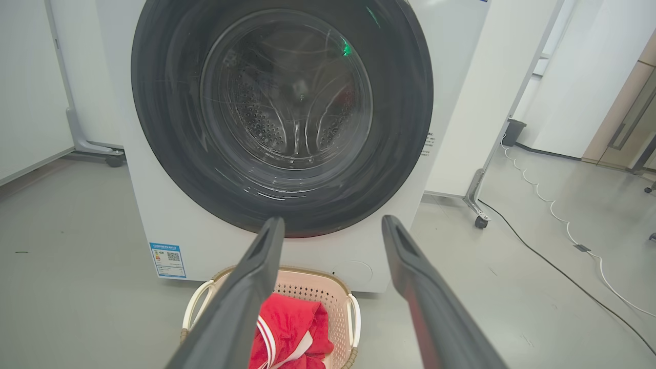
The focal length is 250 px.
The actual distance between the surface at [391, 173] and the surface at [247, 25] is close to 322 millimeters.
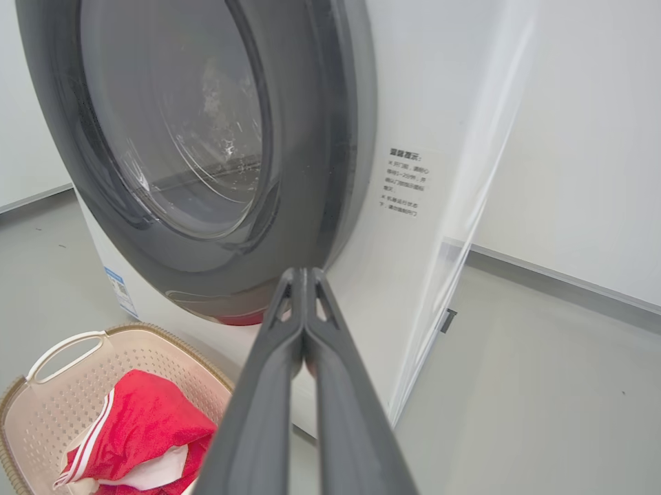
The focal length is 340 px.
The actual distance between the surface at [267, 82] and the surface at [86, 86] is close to 287 millimeters.
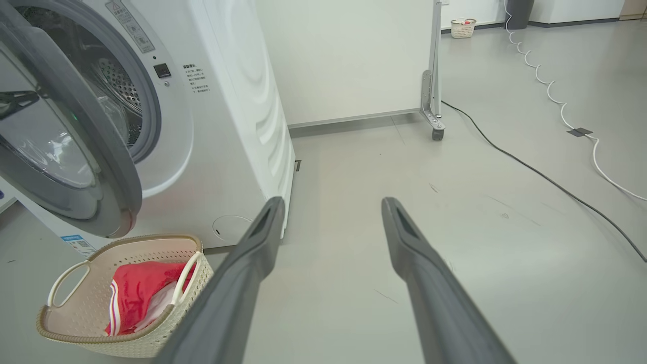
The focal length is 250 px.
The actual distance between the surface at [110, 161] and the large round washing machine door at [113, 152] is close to 12 millimeters.
